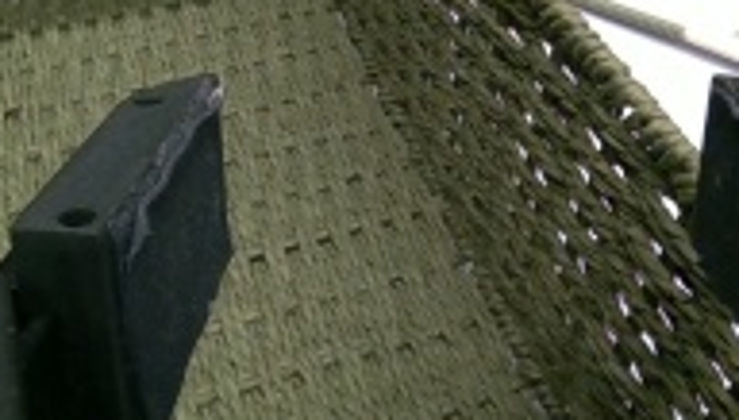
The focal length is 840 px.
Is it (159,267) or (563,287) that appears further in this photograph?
(563,287)

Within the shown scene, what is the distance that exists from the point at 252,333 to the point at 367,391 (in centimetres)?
4.1

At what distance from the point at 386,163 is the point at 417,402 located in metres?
0.097

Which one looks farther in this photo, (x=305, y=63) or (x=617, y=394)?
(x=305, y=63)

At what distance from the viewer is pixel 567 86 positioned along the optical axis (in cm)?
19.2

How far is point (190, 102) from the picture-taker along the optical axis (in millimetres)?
99

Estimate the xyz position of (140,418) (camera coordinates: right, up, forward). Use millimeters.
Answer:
(-21, -19, 81)

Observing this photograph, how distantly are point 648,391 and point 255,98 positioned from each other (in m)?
0.204

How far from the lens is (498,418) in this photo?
0.247 m

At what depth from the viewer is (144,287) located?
0.081 metres

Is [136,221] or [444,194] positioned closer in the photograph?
[136,221]

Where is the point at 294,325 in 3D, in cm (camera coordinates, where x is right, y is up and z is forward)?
(-2.3, -3.6, 26.9)

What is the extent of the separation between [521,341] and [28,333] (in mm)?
201

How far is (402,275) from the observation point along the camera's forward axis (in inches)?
11.01

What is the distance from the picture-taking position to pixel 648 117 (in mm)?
165

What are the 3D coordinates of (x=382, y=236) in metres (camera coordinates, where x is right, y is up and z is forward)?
(0.005, -0.009, 0.290)

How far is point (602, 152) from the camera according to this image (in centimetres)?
18.4

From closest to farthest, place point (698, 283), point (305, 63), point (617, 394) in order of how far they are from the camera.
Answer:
point (698, 283)
point (617, 394)
point (305, 63)

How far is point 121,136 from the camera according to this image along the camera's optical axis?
3.60 inches

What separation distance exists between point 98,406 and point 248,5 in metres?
0.321

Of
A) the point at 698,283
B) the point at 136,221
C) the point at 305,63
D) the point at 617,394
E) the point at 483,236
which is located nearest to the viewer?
the point at 136,221

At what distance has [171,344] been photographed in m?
0.088

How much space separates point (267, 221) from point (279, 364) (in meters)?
0.057
